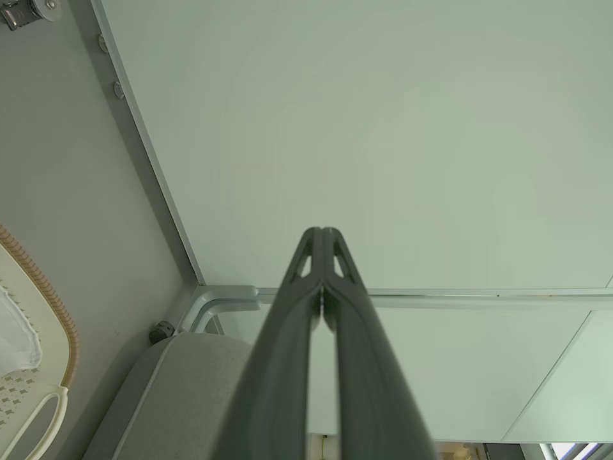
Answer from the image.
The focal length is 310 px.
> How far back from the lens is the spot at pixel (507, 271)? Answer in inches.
approx. 31.9 in
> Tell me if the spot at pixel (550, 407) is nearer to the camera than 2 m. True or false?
true
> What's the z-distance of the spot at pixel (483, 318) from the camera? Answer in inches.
approx. 36.3 in
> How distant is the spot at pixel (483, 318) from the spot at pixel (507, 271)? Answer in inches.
approx. 7.5 in
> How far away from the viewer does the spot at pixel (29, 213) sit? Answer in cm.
approx. 49.3 cm
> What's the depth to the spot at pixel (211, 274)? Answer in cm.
approx. 92.4 cm
